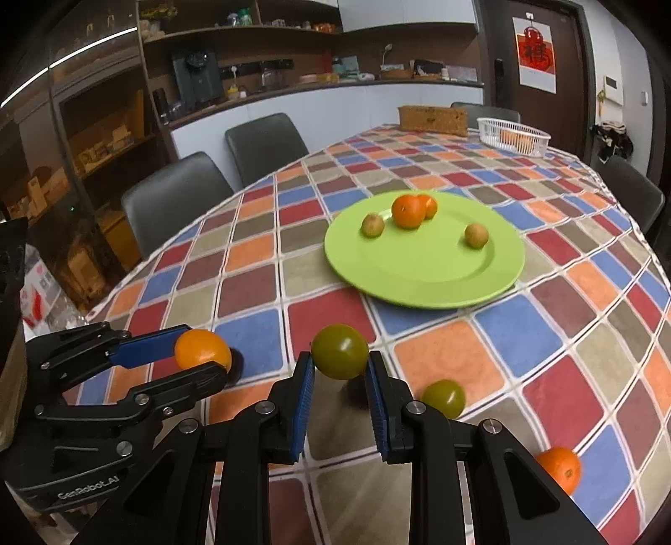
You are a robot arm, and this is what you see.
Which way must the green fruit seen at x=339, y=349 move to reach the white basket seen at x=497, y=133, left or right? Answer: Right.
Answer farther or closer: relative to the camera, which way must the green fruit seen at x=339, y=349 move to reach the white basket seen at x=497, y=133? Answer: Farther.
The green plate seen at x=425, y=267 doesn't move, so does the green fruit seen at x=339, y=349 have to travel farther from the camera or closer to the camera to get to it? Answer: Farther.
For the green fruit seen at x=339, y=349 to reach the white basket seen at x=497, y=133, which vertical direction in the image does it need to move? Answer: Up.
